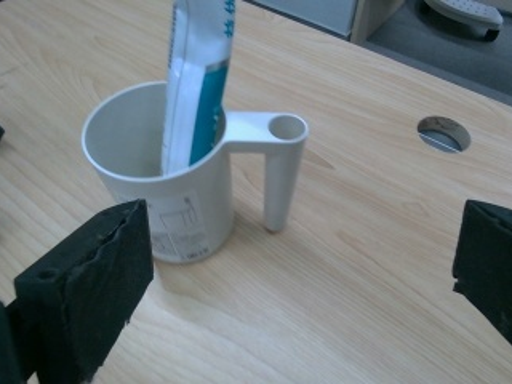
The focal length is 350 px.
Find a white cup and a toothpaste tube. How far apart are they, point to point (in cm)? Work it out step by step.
White cup: at (188, 196), depth ≈ 17.4 cm
Toothpaste tube: at (204, 16), depth ≈ 16.8 cm
Offset across the image ≈ 8.8 cm
Depth offset = 17.4 - 16.8 = 0.6 cm
Total distance = sqrt(offset across the image^2 + depth offset^2) = sqrt(8.8^2 + 0.6^2) = 8.8 cm
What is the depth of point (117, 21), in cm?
43.0
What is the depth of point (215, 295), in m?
0.227
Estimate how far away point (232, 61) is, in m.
0.386
